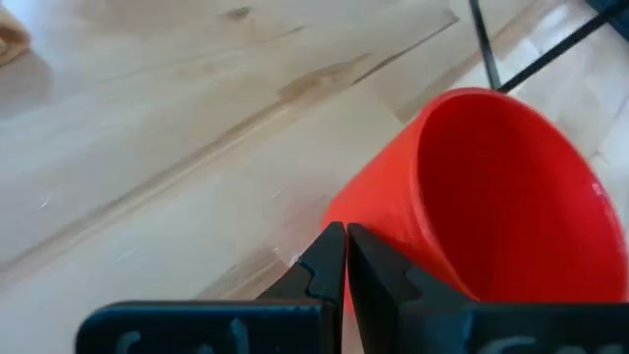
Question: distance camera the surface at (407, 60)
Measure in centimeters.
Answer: Depth: 25.1 centimeters.

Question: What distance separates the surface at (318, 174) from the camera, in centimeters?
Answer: That's 18.5 centimeters.

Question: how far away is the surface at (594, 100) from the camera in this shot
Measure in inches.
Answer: Estimated at 13.0 inches.

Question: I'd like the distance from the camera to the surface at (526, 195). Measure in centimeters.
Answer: I'd estimate 13.5 centimeters.

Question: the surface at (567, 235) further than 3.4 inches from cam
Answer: Yes

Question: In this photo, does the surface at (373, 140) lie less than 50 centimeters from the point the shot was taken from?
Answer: Yes

